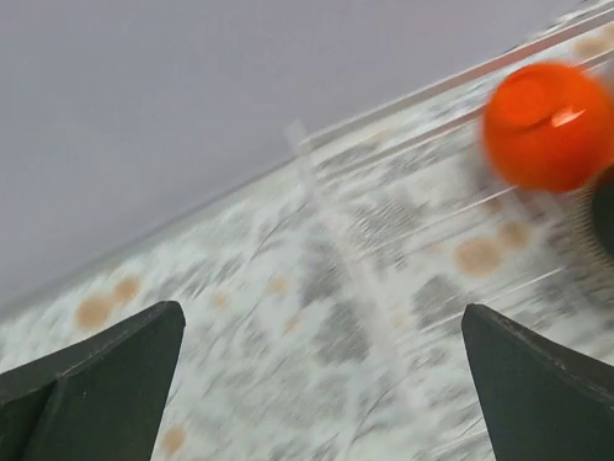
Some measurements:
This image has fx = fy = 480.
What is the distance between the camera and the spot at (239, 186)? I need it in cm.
I'd say 55.7cm.
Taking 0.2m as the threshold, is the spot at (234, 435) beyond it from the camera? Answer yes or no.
Yes.
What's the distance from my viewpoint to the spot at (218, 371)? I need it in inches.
Close to 17.4in.
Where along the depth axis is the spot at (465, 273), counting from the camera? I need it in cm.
Maybe 43.9cm.
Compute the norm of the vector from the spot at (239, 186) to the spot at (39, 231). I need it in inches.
I get 8.2in.
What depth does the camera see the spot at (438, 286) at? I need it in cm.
43.8cm from the camera.
